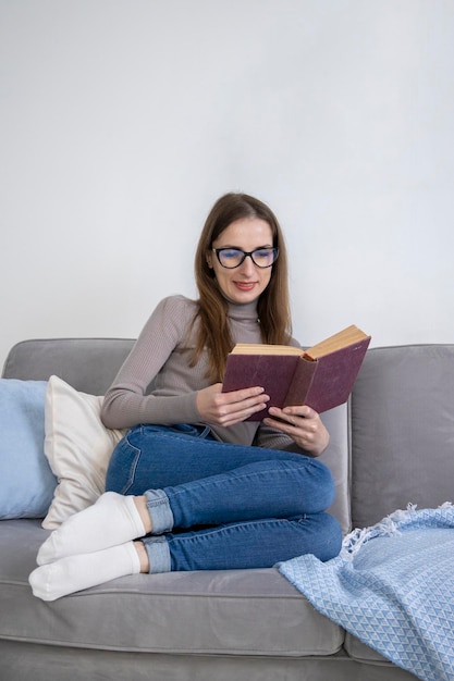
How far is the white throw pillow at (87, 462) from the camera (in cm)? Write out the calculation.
Endpoints: (56, 376), (53, 530)
Real span ≈ 38.6 cm
Span in pixels = √((56 - 53)² + (530 - 376)²) = 154 px
Focal length ≈ 760 px
Depth = focal length × real span / span in pixels = 760 × 38.6 / 154 = 190.5 cm
